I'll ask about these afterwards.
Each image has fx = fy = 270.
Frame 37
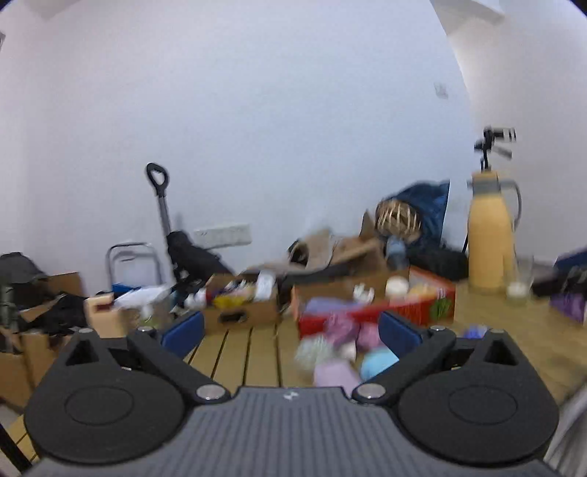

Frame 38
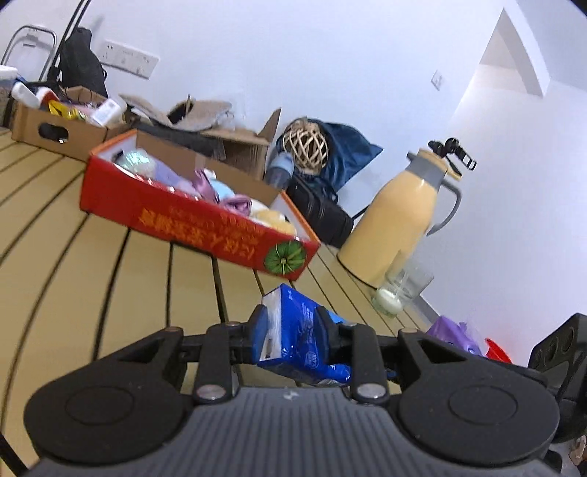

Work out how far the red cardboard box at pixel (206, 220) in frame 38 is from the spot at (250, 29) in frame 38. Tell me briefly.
They're about 910 mm apart.
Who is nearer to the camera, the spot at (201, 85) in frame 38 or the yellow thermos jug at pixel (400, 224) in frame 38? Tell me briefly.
The closer one is the yellow thermos jug at pixel (400, 224) in frame 38.
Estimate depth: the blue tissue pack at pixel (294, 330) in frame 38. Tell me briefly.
It's 142 mm away.
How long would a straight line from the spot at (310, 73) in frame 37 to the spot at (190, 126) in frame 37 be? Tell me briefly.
The distance is about 645 mm.
